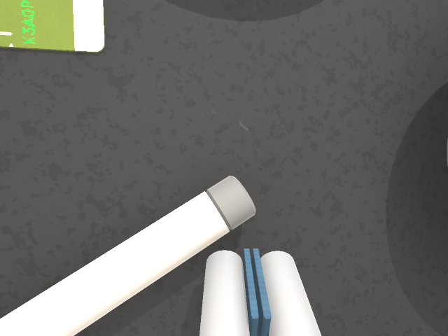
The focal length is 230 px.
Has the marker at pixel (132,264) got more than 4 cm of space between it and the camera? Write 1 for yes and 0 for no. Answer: 1
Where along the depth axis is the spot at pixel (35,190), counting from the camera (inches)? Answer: 3.1 in
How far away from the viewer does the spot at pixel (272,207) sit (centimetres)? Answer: 9.4 cm
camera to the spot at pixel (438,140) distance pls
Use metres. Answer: 0.109 m
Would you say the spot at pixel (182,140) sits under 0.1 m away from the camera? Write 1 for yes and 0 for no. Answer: 1
